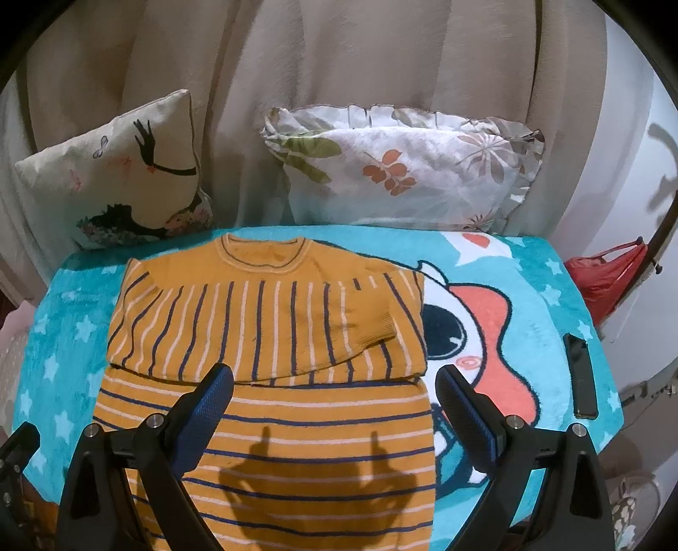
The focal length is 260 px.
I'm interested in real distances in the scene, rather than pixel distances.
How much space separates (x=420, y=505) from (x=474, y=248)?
1.353 ft

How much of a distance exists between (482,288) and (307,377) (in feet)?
0.978

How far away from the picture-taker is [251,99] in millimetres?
282

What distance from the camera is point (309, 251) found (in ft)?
1.204

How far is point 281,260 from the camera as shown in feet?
1.205

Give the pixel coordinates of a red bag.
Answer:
[606, 271]

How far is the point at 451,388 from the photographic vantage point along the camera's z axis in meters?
0.092

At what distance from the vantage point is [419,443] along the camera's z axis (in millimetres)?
224

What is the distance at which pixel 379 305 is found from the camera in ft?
0.951

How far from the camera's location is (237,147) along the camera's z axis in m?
0.338

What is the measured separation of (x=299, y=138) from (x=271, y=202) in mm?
165

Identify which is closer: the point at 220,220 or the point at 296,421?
the point at 296,421

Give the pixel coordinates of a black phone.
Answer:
[582,375]

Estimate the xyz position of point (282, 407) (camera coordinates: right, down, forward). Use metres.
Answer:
(-0.054, 0.118, 0.244)

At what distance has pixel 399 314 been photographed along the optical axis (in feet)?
0.943

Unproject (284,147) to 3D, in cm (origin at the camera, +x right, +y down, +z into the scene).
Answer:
(-6.9, -19.9, 31.6)

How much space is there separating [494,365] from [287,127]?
42.3 centimetres

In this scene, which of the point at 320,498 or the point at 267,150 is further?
the point at 267,150
